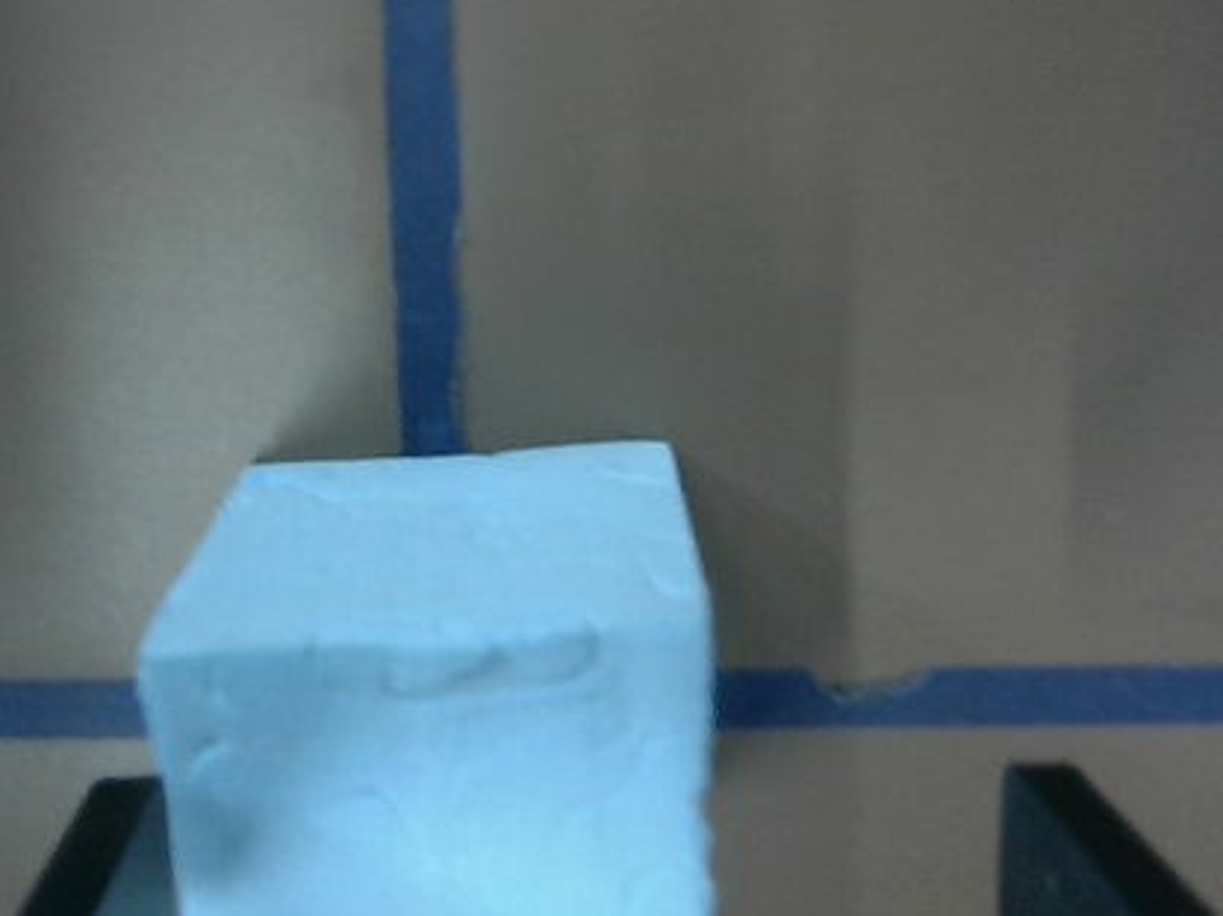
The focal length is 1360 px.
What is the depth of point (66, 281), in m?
0.20
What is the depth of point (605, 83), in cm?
18.3
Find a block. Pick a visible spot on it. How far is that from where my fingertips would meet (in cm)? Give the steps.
Where the fingertips would meet: pixel (578, 811), depth ≈ 16.0 cm
Block: pixel (425, 670), depth ≈ 13.8 cm
Forward = object depth - fingertip depth = 13.8 - 16.0 = -2.2 cm
Right of the fingertips ≈ -1.7 cm
Down from the fingertips ≈ -2.2 cm
Total distance = √(forward² + right² + down²) = √((-2.2)² + (-1.7)² + (-2.2)²) = 3.5 cm
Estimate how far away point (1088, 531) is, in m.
0.19
